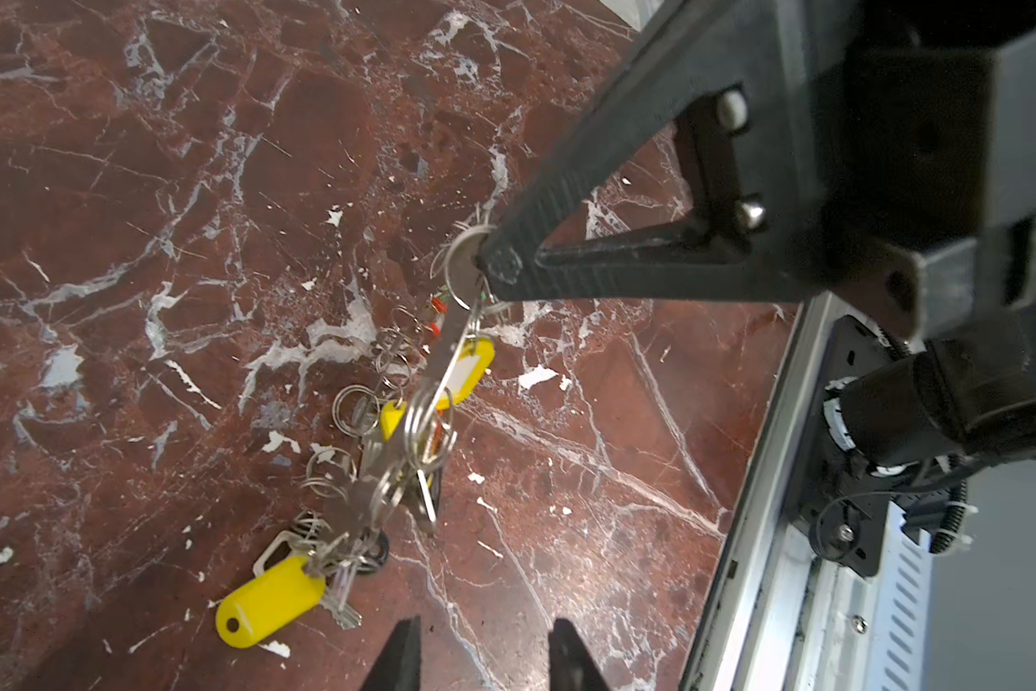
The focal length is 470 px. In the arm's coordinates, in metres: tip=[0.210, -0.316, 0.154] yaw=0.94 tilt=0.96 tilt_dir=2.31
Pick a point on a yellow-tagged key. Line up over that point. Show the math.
Yellow-tagged key: pixel (284, 593)
Where the gripper would land: (391, 643)
Error right in the picture ≈ -0.048 m
Error up in the picture ≈ 0.018 m
Picture right, in the arm's axes = (cos(yaw), sin(yaw)) = (cos(0.94), sin(0.94)) = (0.590, 0.808)
Picture up, in the arm's axes = (-sin(yaw), cos(yaw)) = (-0.808, 0.590)
Move = error right × picture right + error up × picture up = -0.048 × (0.590, 0.808) + 0.018 × (-0.808, 0.590) = (-0.043, -0.028) m
New position = tip + move = (0.210, -0.316) + (-0.043, -0.028) = (0.167, -0.344) m
Length of the move = √((-0.043)² + (-0.028)²) = 0.051 m
Lined up already (within 0.02 m)? 0.051 ≥ 0.02, so no
